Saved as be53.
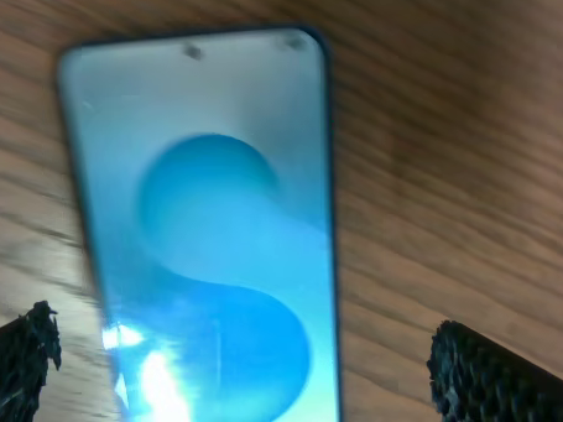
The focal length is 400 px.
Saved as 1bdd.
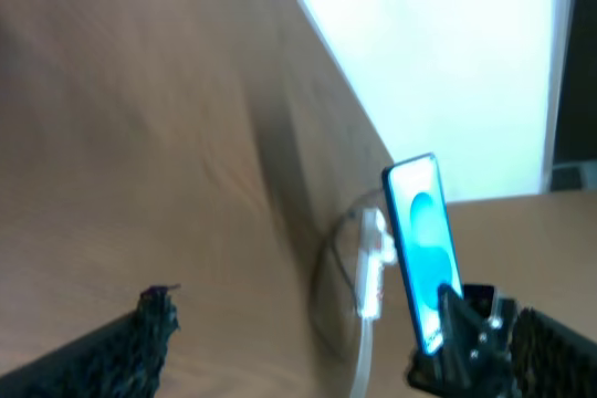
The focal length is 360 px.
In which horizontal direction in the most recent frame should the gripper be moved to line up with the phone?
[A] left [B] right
B
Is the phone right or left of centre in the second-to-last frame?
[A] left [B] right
A
